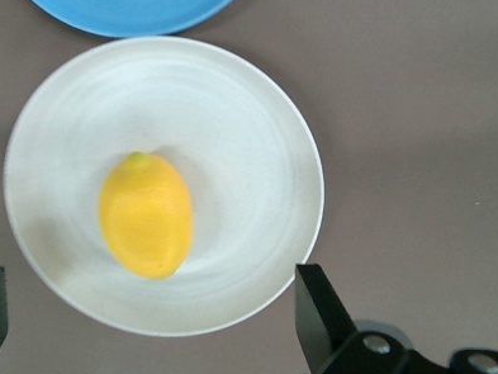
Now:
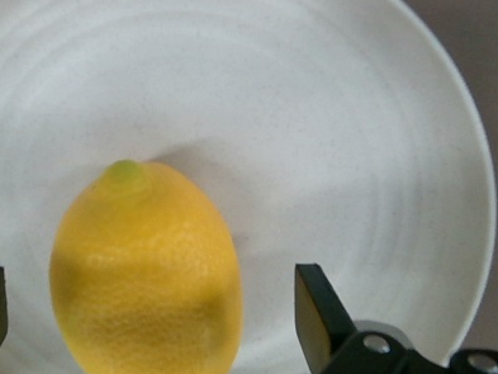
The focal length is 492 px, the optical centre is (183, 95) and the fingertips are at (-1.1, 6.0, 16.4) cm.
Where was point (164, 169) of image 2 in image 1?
[156, 157]
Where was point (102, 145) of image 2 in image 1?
[126, 143]
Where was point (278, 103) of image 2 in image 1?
[220, 127]
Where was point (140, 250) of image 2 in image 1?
[141, 193]
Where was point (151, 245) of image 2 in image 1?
[146, 191]
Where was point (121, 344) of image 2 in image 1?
[130, 236]
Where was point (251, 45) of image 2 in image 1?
[207, 95]
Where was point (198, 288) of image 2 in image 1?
[169, 213]
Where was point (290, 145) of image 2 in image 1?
[226, 148]
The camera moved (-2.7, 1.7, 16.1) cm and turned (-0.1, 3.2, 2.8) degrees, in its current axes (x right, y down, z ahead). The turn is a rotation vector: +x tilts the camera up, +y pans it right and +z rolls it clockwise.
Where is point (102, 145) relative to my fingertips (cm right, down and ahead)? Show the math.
Match in image 1: (126, 143)
Lens distortion: small
With the camera's turn undone = (126, 143) rotated by (0.1, -3.2, -2.8) degrees = (100, 146)
Parallax in x = 100 - 102 = -2 px, too small to triangulate
Depth ≈ 18.6 cm
Right of the camera = (x - centre x) · depth / focal length = (102 - 183) · 18.6 / 492 = -3.1 cm
Down from the camera = (y - centre y) · depth / focal length = (145 - 95) · 18.6 / 492 = 1.9 cm
Offset = (right, down, depth) - fingertips = (-3.1, 1.9, 18.6) - (-1.1, 6.0, 16.4) = (-2.0, -4.1, 2.2) cm
Between the fingers? no
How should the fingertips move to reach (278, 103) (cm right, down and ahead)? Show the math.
Match in image 1: (220, 127)
Lens distortion: small
With the camera's turn undone = (220, 127) rotated by (0.1, -3.2, -2.8) degrees = (194, 125)
Parallax in x = 194 - 278 = -84 px
Pixels from centre = 194 - 183 = 11 px
Depth = (focal length · move right - pixels from centre · move ahead) / parallax = (492 · (-2.7) - 11 · 16.1) / (-84) = (-1328.4 - 177.1) / (-84) = -1505.5 / (-84) = 17.9 cm
Right of the camera = (x - centre x) · depth / focal length = (278 - 183) · 17.9 / 492 = 3.5 cm
Down from the camera = (y - centre y) · depth / focal length = (103 - 95) · 17.9 / 492 = 0.3 cm
Offset = (right, down, depth) - fingertips = (3.5, 0.3, 17.9) - (-1.1, 6.0, 16.4) = (4.6, -5.7, 1.5) cm
Between the fingers? no
